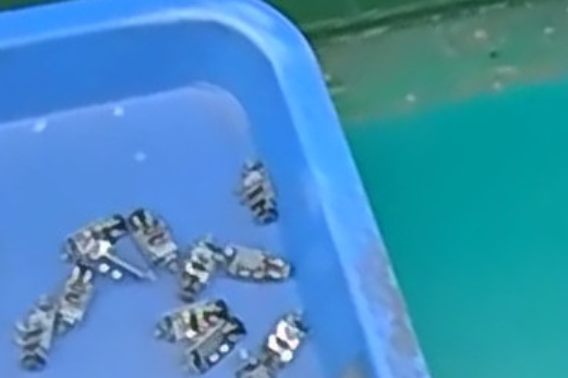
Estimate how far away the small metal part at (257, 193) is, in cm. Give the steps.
Endpoints: (246, 164), (270, 224)
Actual size ≈ 2.5 cm
Apparent size = √((270 - 246)² + (224 - 164)²) = 65 px
Focal length ≈ 1180 px
Distance from the camera = focal length × actual size / apparent size = 1180 × 2.5 / 65 = 45.4 cm
